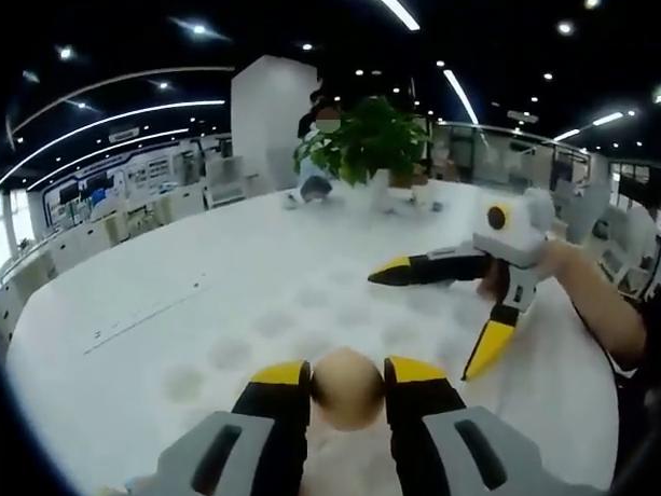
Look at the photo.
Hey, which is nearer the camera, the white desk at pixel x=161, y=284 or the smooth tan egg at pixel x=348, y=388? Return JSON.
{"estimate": "smooth tan egg"}
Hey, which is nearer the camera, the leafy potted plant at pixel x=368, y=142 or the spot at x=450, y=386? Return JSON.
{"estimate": "spot at x=450, y=386"}
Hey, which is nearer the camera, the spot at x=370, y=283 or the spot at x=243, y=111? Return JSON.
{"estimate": "spot at x=370, y=283"}
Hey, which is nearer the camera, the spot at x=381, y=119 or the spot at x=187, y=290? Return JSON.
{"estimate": "spot at x=187, y=290"}
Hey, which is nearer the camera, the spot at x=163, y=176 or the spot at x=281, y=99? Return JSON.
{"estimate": "spot at x=281, y=99"}
